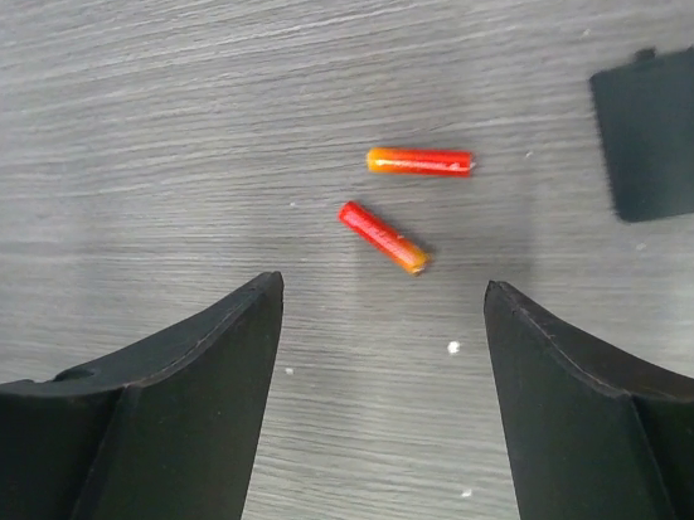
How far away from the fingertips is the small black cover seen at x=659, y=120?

About 4.5 in straight-line.

